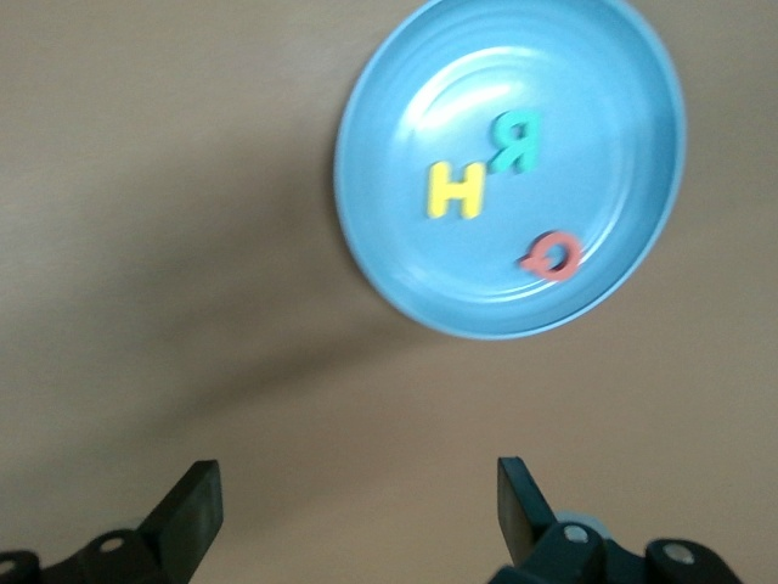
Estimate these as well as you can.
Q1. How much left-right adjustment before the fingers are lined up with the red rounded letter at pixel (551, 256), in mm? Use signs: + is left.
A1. -114

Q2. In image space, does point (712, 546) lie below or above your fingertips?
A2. below

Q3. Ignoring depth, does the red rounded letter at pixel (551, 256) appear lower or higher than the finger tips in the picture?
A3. higher

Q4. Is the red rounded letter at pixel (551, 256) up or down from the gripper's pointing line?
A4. up

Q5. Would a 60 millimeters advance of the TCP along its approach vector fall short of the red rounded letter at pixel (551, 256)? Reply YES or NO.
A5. YES

